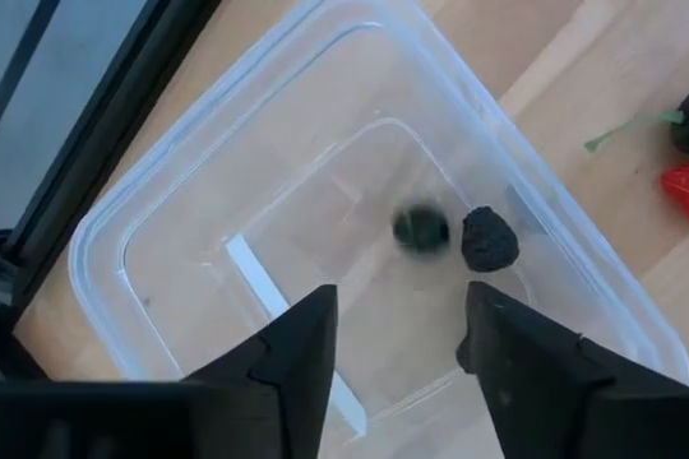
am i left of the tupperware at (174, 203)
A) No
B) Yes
A)

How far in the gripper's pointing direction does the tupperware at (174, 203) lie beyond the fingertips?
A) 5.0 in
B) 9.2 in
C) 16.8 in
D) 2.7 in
A)

